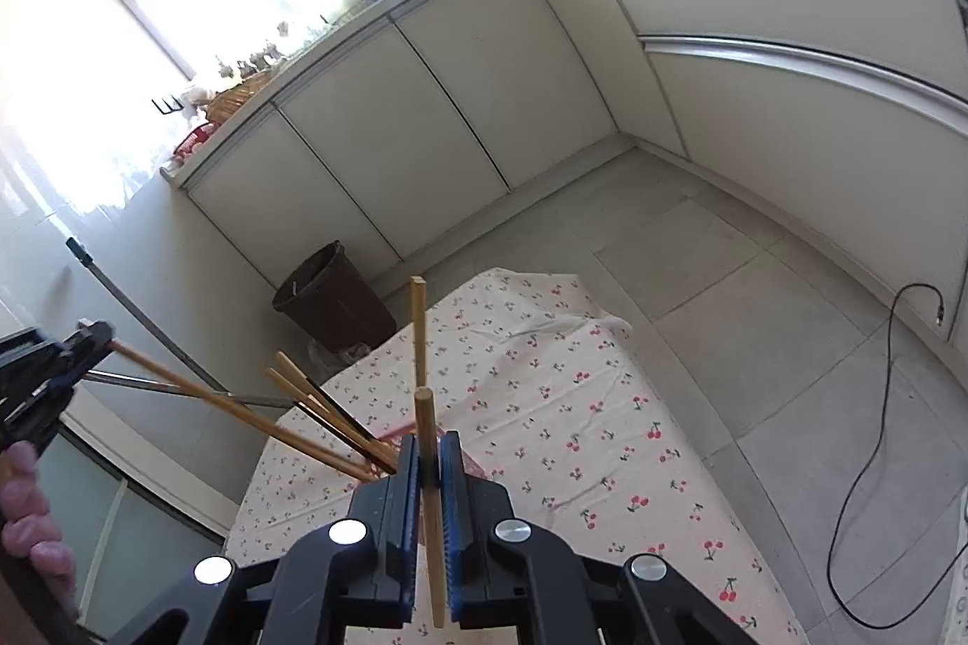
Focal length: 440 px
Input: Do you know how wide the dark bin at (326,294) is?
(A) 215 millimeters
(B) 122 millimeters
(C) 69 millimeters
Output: A
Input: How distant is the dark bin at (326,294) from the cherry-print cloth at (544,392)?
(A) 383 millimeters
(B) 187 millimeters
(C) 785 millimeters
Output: C
